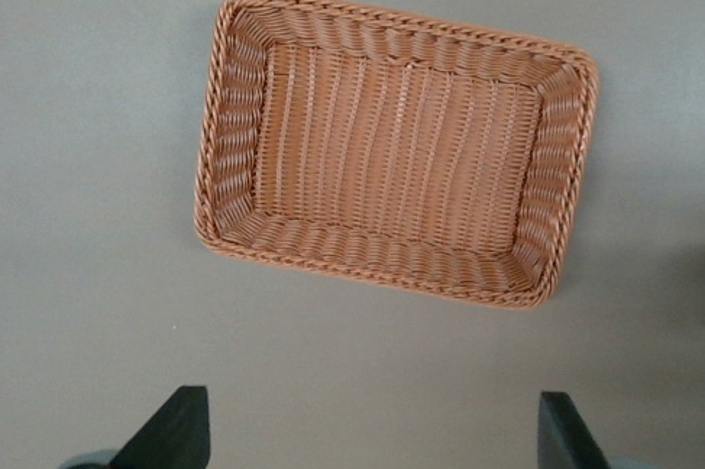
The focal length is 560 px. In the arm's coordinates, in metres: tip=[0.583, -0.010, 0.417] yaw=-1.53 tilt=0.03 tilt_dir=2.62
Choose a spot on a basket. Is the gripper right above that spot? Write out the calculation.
Basket: pixel (394, 146)
Spot straight below the gripper: (407, 223)
Offset right in the image ≈ -0.012 m
Offset up in the image ≈ 0.079 m
Image right, in the arm's axes = (cos(yaw), sin(yaw)) = (cos(-1.53), sin(-1.53)) = (0.041, -0.999)
Image up, in the arm's axes = (-sin(yaw), cos(yaw)) = (0.999, 0.041)
Move = offset right · image right + offset up · image up = -0.012 · (0.041, -0.999) + 0.079 · (0.999, 0.041) = (0.078, 0.015) m
Goal = tip + move = (0.583, -0.010) + (0.078, 0.015) = (0.661, 0.005) m
Distance to move = √(0.078² + 0.015²) = 0.079 m
Lined up (within 0.02 m)? 0.079 ≥ 0.02, so no
